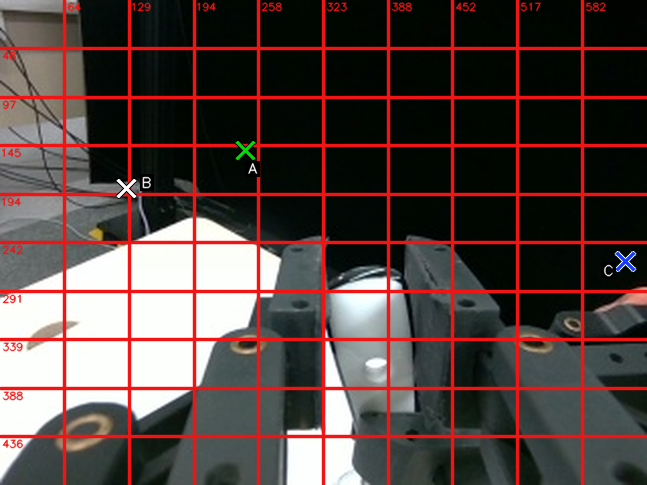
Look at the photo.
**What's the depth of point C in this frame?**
Approximately 88.9 cm.

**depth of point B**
Roughly 186.7 cm from the viewpoint.

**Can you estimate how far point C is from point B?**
approx 177.7 cm

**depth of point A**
Point A sits about 136.2 cm away.

